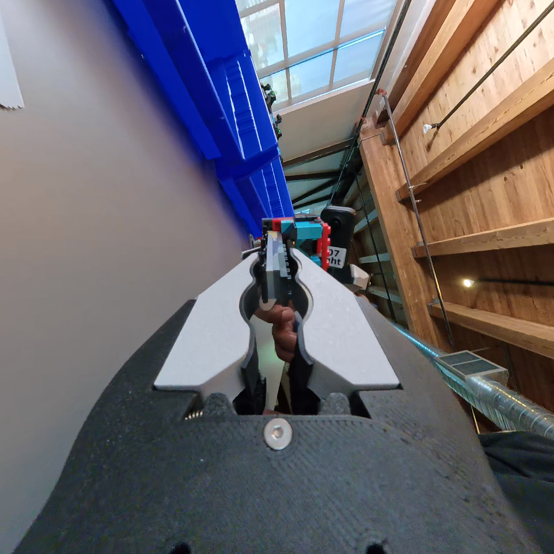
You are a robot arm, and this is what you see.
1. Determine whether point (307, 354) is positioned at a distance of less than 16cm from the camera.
yes
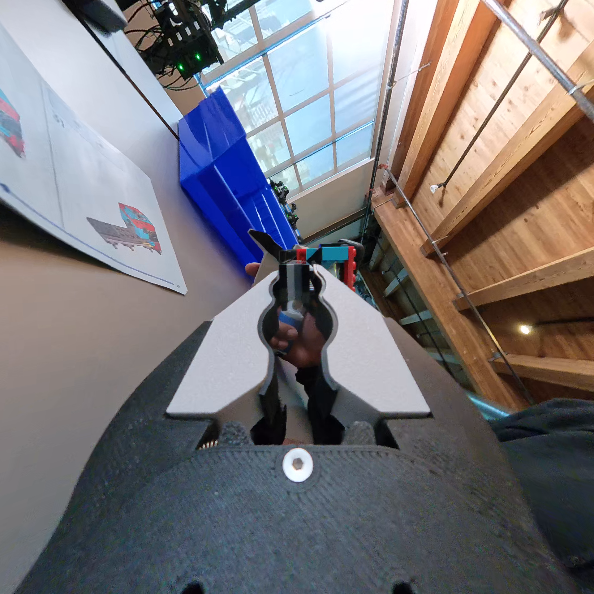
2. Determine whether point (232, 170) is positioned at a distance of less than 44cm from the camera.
no
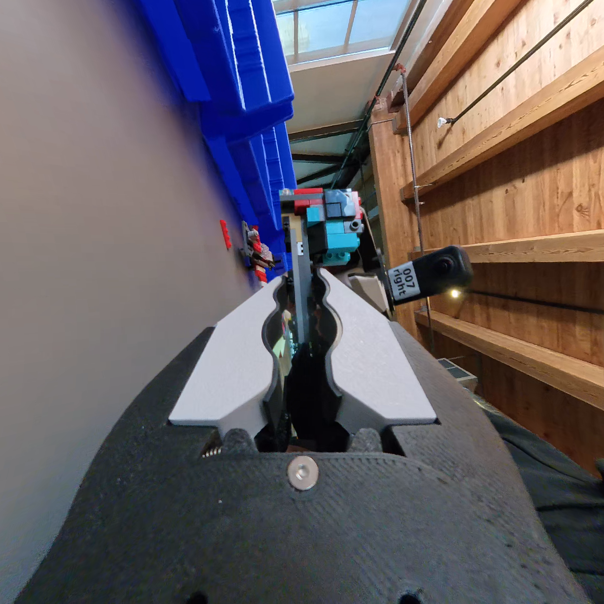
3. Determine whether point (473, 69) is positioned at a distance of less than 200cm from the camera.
no
